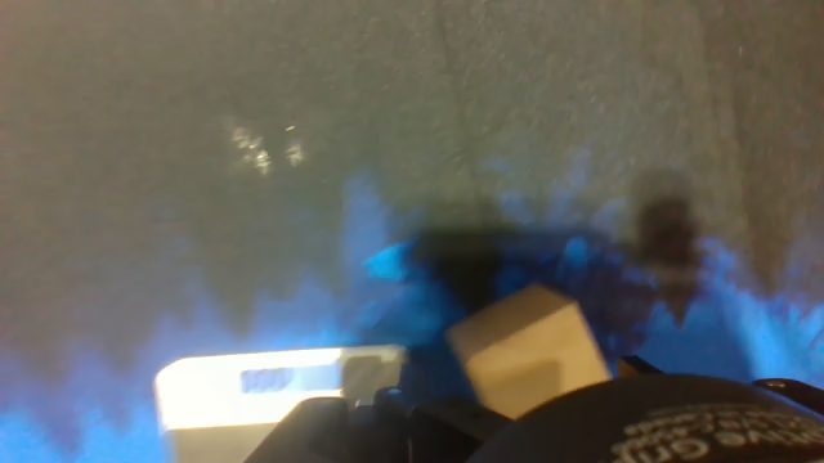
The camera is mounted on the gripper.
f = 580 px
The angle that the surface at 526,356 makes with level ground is 2°.
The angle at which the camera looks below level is 82°.
